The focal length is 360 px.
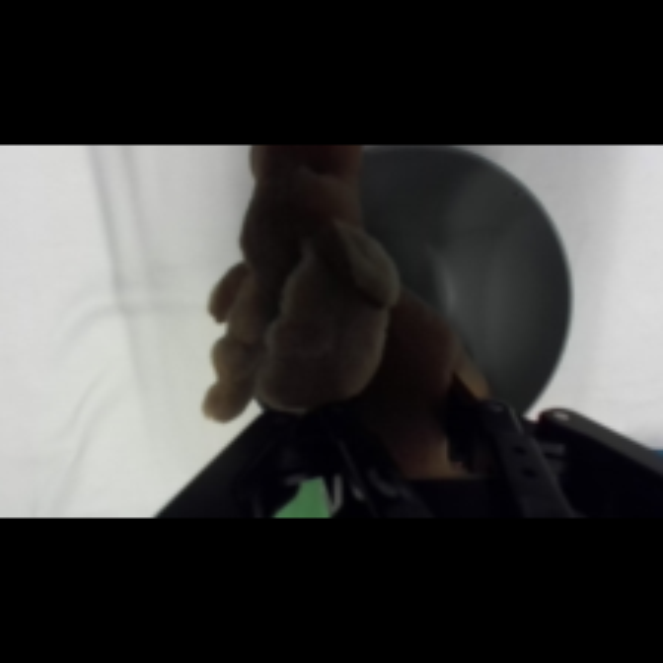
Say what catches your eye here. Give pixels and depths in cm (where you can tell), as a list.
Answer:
- deer (306,303)
- grey bowl (495,267): 21.9 cm

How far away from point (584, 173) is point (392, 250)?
0.126m

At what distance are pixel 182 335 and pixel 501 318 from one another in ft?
0.683

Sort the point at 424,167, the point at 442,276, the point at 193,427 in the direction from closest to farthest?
the point at 424,167, the point at 442,276, the point at 193,427

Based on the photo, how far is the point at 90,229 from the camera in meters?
0.219

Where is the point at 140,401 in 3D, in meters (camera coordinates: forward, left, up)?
(0.250, 0.134, -0.046)

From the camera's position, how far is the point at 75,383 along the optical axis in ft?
0.805

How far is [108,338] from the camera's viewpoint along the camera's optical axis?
238 millimetres

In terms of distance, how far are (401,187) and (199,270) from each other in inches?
5.25

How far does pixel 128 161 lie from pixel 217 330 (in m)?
0.111

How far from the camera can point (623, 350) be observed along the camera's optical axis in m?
0.253

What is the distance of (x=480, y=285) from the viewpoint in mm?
225

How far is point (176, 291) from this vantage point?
0.231 m

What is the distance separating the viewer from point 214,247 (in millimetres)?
224

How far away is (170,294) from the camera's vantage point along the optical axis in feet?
0.759

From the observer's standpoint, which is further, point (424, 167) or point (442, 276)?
point (442, 276)

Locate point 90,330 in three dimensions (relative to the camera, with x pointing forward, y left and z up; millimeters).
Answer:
(236, 160, 4)

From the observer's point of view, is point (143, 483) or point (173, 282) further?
point (143, 483)
